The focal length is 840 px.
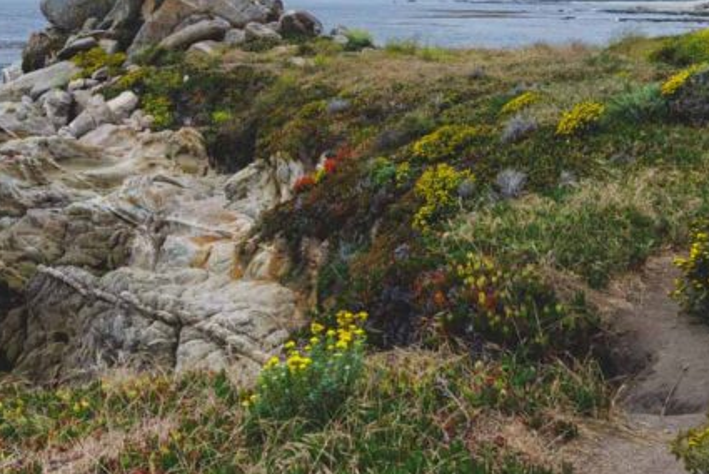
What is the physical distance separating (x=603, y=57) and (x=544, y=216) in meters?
13.6

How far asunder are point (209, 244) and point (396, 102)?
533cm

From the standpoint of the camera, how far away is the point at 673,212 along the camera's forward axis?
1022 centimetres

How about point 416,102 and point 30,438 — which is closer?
point 30,438

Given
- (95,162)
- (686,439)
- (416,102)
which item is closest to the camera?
(686,439)

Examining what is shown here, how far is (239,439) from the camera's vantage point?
6313 millimetres

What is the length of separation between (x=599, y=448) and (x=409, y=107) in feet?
40.2

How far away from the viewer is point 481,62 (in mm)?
24278

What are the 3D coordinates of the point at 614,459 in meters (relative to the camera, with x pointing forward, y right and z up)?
(6.39, 1.83, -1.55)

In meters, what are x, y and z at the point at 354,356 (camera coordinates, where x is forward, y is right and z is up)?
(7.07, -0.02, -0.95)

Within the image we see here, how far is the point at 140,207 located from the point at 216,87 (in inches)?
291

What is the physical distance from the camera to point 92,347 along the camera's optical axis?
12.9 m

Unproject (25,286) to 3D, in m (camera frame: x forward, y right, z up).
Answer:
(16.97, -6.78, -0.98)

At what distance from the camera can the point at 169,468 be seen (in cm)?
601

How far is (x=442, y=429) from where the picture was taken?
638 cm

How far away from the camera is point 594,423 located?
6.88 metres

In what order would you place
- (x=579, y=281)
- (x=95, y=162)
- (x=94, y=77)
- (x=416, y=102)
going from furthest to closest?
(x=94, y=77), (x=95, y=162), (x=416, y=102), (x=579, y=281)

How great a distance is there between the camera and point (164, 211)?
19.1 metres

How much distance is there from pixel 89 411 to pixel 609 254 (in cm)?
555

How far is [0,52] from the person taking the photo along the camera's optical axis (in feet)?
247

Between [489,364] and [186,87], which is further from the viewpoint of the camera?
[186,87]

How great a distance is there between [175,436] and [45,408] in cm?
190

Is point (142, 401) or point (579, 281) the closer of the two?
point (142, 401)
